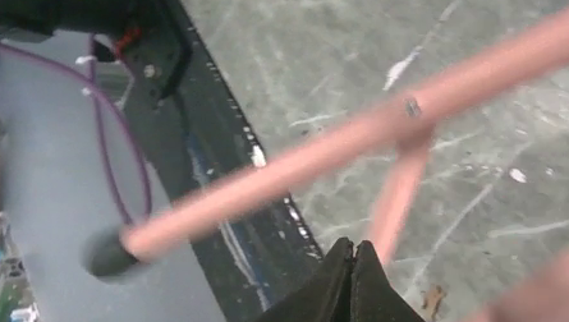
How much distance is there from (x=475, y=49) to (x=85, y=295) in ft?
1.746

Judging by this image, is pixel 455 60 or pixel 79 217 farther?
pixel 79 217

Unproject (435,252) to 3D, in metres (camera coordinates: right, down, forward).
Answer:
(0.078, 0.047, 0.277)

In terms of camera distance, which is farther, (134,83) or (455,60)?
(134,83)

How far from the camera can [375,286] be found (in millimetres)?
104

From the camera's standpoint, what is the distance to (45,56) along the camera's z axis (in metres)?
0.678

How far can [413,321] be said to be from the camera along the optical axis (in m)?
0.087

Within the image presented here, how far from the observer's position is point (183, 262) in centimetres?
46.9

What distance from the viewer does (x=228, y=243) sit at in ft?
1.359

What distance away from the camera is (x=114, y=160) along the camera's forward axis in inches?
21.98

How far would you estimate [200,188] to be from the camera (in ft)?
1.437

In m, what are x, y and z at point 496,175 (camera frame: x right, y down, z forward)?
(0.099, 0.007, 0.248)

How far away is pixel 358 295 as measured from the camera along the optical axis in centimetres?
9.9

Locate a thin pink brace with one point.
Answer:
(400, 183)

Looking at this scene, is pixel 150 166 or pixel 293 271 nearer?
pixel 293 271

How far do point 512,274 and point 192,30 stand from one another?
0.305 m

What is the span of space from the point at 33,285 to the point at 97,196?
0.857 feet
